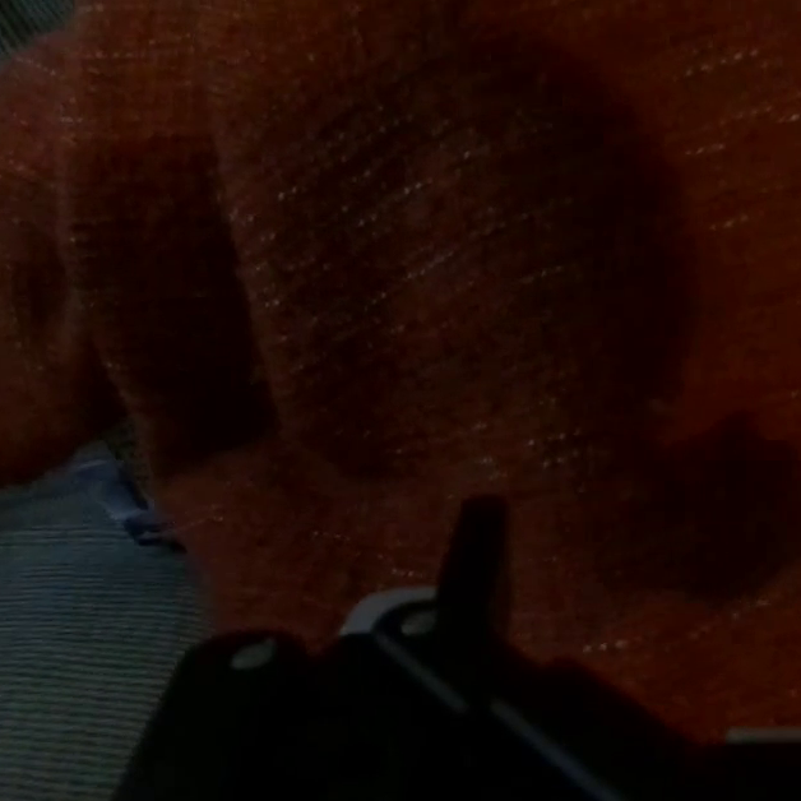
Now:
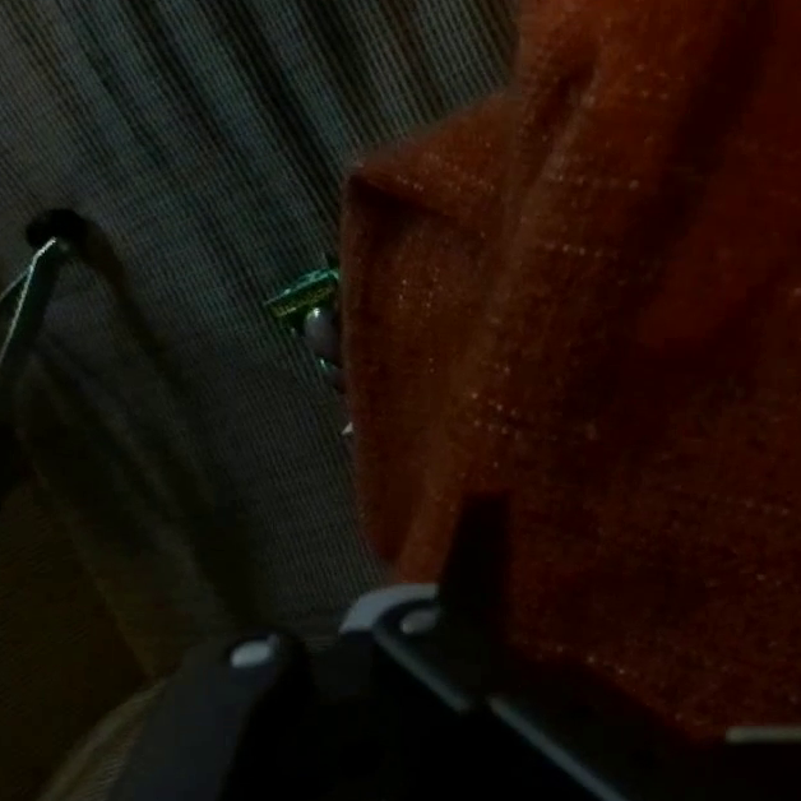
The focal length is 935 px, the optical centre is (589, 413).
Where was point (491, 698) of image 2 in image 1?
on the gripper
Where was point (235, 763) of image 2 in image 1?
on the gripper
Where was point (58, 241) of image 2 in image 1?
out of view
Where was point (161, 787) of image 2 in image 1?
on the gripper
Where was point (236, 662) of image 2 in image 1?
on the gripper
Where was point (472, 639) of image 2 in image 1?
on the gripper
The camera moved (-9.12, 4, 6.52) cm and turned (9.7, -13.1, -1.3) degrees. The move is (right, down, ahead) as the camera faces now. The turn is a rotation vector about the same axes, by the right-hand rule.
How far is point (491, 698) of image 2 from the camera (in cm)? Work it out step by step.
Same point in image 1: it moves with the camera, so can't triangulate
Estimated depth: about 9.3 cm
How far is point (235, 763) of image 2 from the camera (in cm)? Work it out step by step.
Same point in image 1: it moves with the camera, so can't triangulate
Estimated depth: about 9.0 cm
